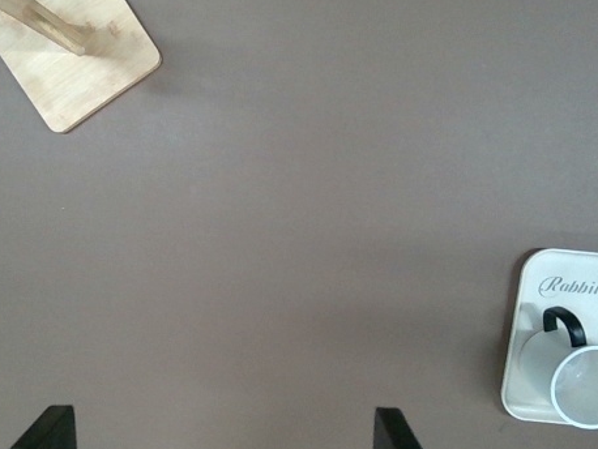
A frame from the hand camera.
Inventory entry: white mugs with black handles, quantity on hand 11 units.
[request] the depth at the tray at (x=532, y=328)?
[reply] 65.0 centimetres, roughly.
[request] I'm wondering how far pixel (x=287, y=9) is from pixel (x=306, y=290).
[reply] Somewhere around 33.6 centimetres.
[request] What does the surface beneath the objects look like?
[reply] A plain, greyish-brown flat surface
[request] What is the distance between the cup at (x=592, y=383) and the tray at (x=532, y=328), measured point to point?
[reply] Approximately 9.2 centimetres.
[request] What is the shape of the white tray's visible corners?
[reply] Rounded
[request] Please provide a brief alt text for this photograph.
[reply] A mug with a black handle rests on a white tray at the right, with a wooden object at the upper left and two dark gripper tips at the bottom edge.
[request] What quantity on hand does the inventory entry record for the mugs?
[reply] The inventory entry records 11 units on hand.
